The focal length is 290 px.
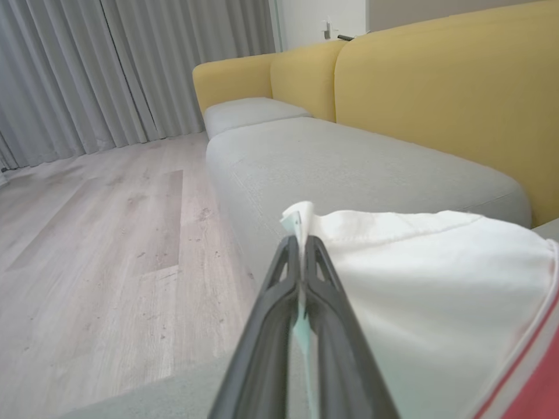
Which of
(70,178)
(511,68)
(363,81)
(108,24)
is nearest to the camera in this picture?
(511,68)

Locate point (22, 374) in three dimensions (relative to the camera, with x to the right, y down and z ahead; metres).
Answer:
(-0.663, 0.425, 0.721)

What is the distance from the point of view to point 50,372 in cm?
71.8

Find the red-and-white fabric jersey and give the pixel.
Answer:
(428,285)

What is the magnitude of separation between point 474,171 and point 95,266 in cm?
129.1

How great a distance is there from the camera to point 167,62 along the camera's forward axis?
298.9 centimetres

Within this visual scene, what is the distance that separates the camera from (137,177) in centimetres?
207.8

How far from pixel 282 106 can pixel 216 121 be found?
16.83 inches

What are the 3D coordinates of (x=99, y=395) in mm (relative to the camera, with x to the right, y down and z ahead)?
(-407, 421, 633)

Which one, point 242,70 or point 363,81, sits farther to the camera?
point 242,70

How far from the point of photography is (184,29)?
9.580 ft

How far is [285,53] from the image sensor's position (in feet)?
6.921

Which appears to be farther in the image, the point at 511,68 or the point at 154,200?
the point at 154,200

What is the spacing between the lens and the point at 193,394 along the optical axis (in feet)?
0.812

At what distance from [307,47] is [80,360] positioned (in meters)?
1.836

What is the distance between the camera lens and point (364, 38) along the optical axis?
1.188 m

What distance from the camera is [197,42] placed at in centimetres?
299.3

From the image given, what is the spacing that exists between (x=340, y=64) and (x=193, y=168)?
125.3 cm
